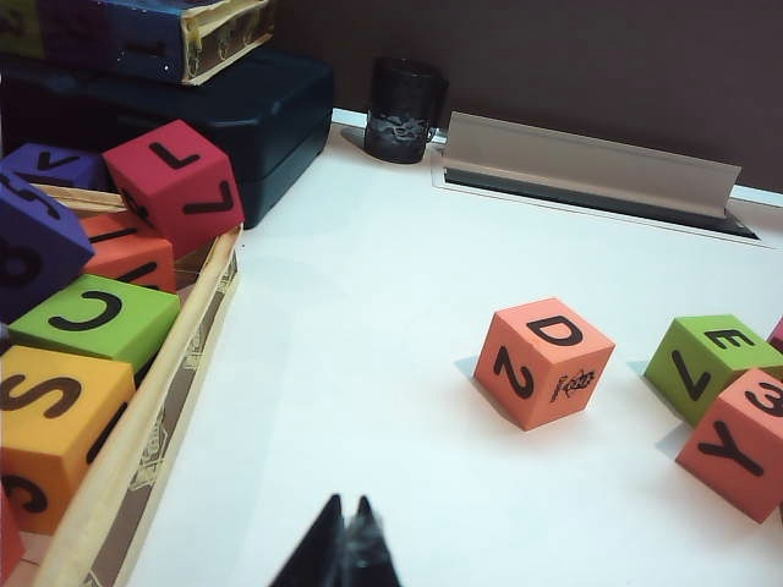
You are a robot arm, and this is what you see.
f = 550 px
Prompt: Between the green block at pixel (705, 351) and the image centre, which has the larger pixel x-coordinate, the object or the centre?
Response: the object

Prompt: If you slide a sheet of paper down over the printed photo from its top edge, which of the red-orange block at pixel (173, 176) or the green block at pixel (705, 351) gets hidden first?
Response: the red-orange block

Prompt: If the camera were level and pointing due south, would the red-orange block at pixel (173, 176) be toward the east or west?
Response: east

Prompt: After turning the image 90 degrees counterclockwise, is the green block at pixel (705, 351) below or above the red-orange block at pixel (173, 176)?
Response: above

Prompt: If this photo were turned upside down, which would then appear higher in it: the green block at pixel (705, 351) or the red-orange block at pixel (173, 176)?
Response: the green block

